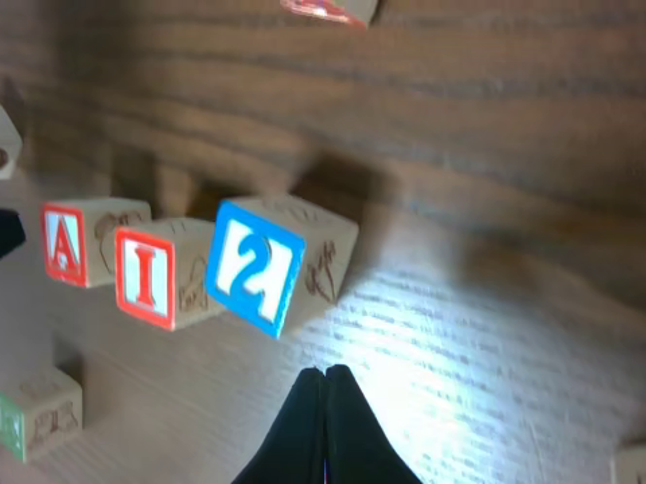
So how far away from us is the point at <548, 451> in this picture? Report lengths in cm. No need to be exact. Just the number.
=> 11
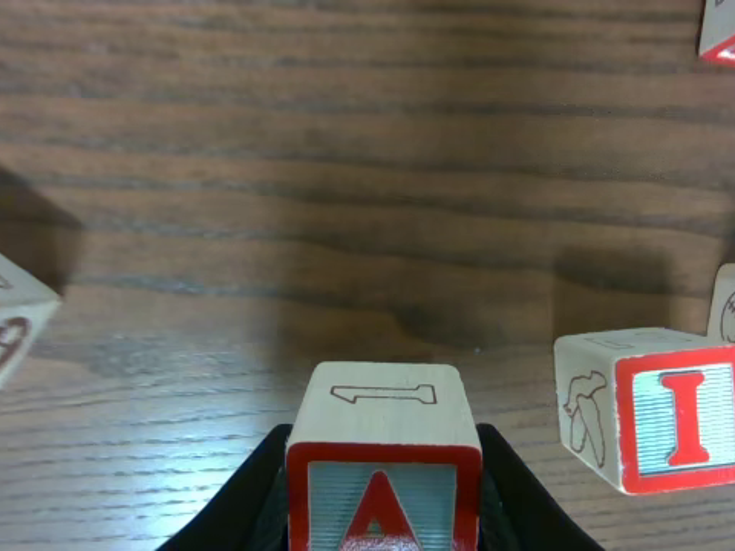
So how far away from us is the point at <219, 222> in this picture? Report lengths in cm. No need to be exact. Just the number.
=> 13
